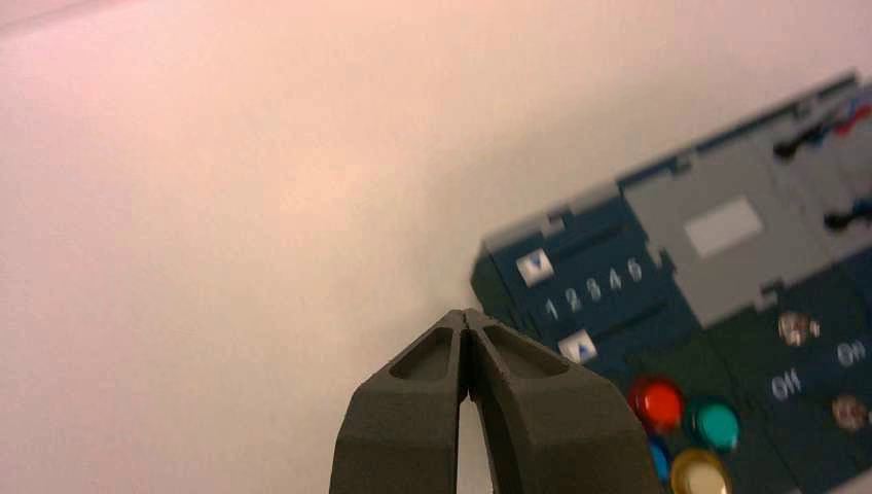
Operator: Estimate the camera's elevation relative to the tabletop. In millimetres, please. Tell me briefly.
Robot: It's 369 millimetres up.
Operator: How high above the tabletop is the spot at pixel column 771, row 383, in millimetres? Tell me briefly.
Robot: Its height is 87 millimetres.
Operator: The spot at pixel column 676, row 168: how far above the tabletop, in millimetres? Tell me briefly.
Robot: It's 86 millimetres up.
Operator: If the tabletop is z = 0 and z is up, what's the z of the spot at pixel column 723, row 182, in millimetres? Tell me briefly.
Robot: It's 86 millimetres up.
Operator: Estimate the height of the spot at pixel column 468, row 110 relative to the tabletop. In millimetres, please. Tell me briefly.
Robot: Its height is 0 millimetres.
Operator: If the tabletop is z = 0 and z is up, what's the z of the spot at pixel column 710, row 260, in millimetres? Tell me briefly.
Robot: Its height is 86 millimetres.
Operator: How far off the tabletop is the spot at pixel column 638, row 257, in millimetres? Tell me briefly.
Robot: It's 87 millimetres up.
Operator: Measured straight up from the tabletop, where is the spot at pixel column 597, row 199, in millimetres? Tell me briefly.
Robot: Its height is 87 millimetres.
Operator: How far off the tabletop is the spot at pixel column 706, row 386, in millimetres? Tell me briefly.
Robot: Its height is 87 millimetres.
